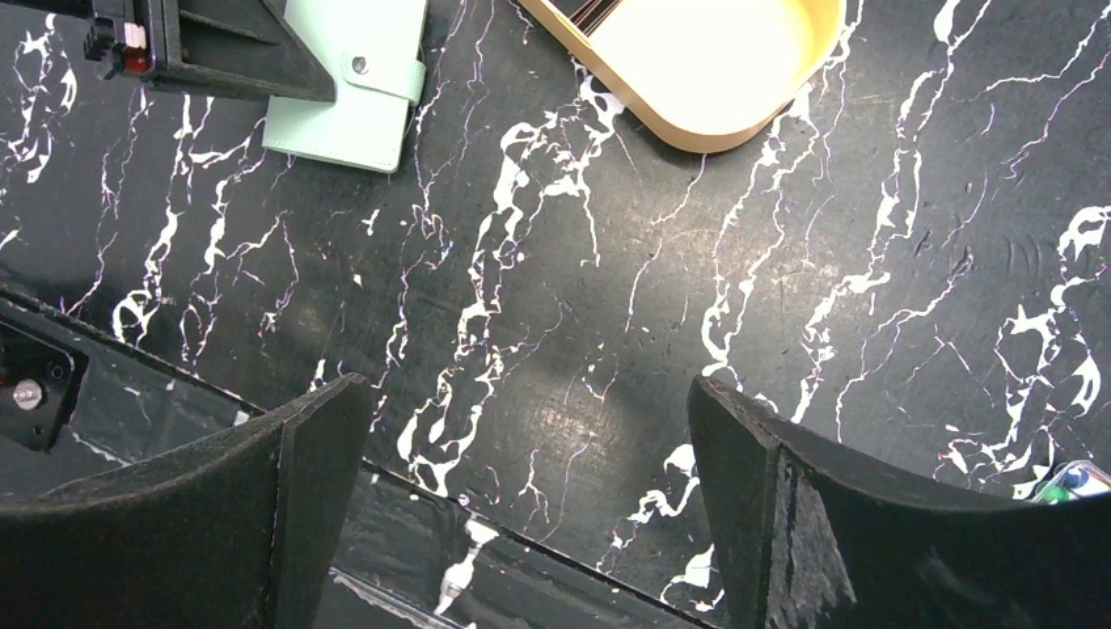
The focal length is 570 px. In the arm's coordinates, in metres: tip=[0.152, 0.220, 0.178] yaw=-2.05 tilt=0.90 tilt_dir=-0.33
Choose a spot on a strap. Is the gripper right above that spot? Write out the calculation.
Strap: at (383, 72)
Going straight down, the gripper lands at: (595, 356)
Offset right in the picture ≈ -0.112 m
Offset up in the picture ≈ 0.155 m
Picture right, in the arm's axes = (cos(yaw), sin(yaw)) = (cos(-2.05), sin(-2.05)) = (-0.461, -0.887)
Picture up, in the arm's axes = (-sin(yaw), cos(yaw)) = (0.887, -0.461)
Move = offset right × picture right + offset up × picture up = -0.112 × (-0.461, -0.887) + 0.155 × (0.887, -0.461) = (0.189, 0.028) m
Target = tip + move = (0.152, 0.220) + (0.189, 0.028) = (0.341, 0.248) m
Distance to move = √(0.189² + 0.028²) = 0.191 m
Lined up (within 0.02 m)? 0.191 ≥ 0.02, so no
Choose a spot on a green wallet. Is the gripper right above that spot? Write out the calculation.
Green wallet: at (360, 33)
Going straight down, the gripper lands at: (595, 356)
Offset right in the picture ≈ -0.125 m
Offset up in the picture ≈ 0.177 m
Picture right, in the arm's axes = (cos(yaw), sin(yaw)) = (cos(-2.05), sin(-2.05)) = (-0.461, -0.887)
Picture up, in the arm's axes = (-sin(yaw), cos(yaw)) = (0.887, -0.461)
Move = offset right × picture right + offset up × picture up = -0.125 × (-0.461, -0.887) + 0.177 × (0.887, -0.461) = (0.215, 0.029) m
Target = tip + move = (0.152, 0.220) + (0.215, 0.029) = (0.367, 0.249) m
Distance to move = √(0.215² + 0.029²) = 0.217 m
Lined up (within 0.02 m)? 0.217 ≥ 0.02, so no
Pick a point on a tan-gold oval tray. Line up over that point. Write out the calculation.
Tan-gold oval tray: at (704, 62)
Going straight down, the gripper lands at: (595, 356)
Offset right in the picture ≈ 0.059 m
Offset up in the picture ≈ 0.155 m
Picture right, in the arm's axes = (cos(yaw), sin(yaw)) = (cos(-2.05), sin(-2.05)) = (-0.461, -0.887)
Picture up, in the arm's axes = (-sin(yaw), cos(yaw)) = (0.887, -0.461)
Move = offset right × picture right + offset up × picture up = 0.059 × (-0.461, -0.887) + 0.155 × (0.887, -0.461) = (0.110, -0.124) m
Target = tip + move = (0.152, 0.220) + (0.110, -0.124) = (0.262, 0.096) m
Distance to move = √(0.110² + (-0.124)²) = 0.166 m
Already lined up (within 0.02 m)? 0.166 ≥ 0.02, so no
